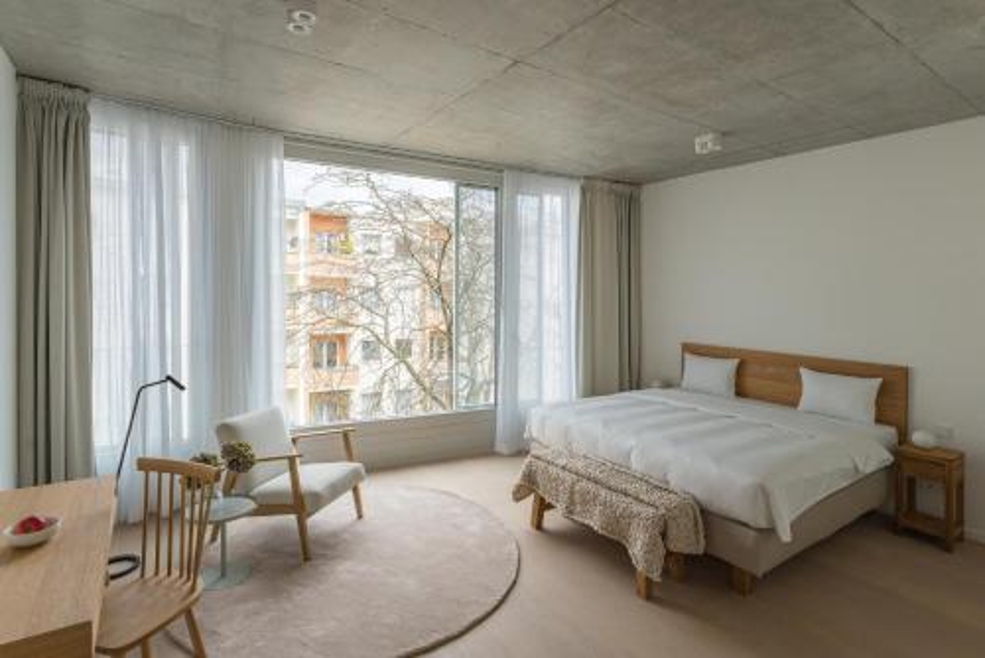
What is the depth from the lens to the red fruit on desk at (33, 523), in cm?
160.9
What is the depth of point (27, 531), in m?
1.60
